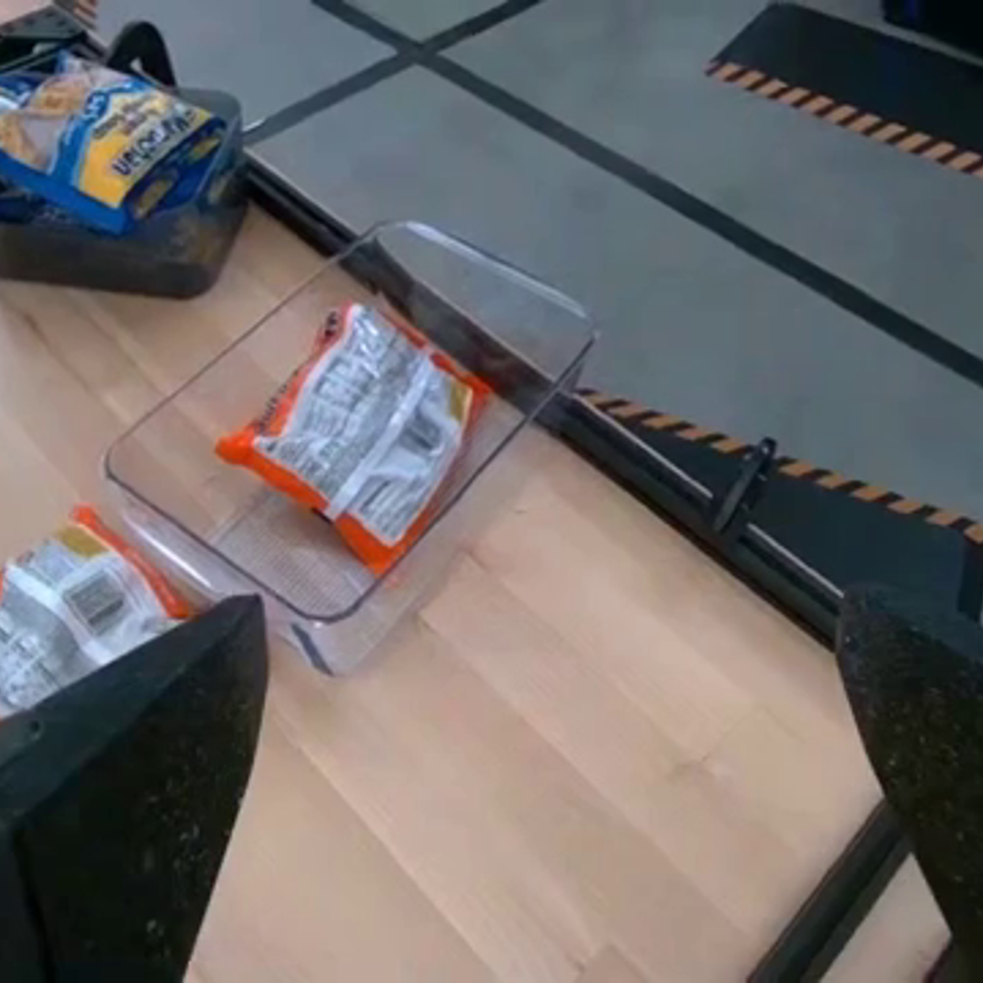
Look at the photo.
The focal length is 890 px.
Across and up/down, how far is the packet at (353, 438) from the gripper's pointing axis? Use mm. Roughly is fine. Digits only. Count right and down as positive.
(-78, 90)
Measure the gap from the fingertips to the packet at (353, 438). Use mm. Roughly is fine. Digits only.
392
